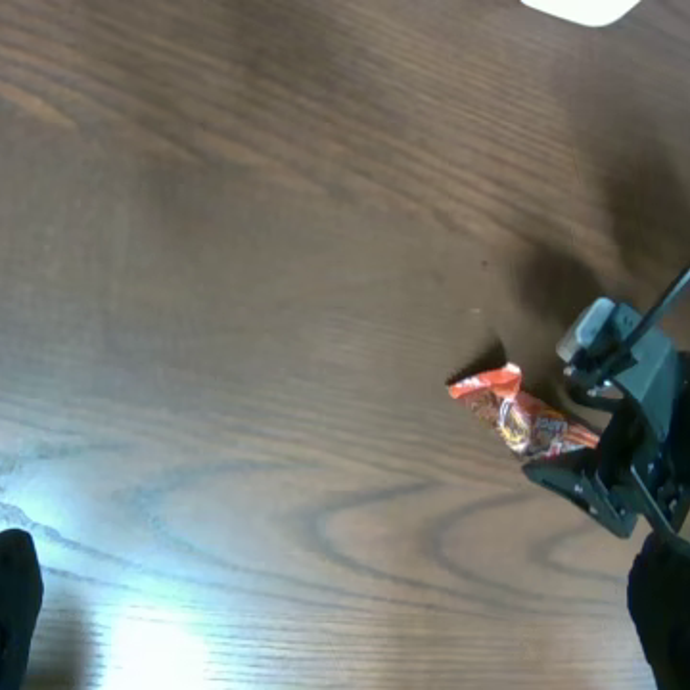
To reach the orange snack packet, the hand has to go right.
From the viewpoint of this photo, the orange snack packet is 45.6 centimeters away.
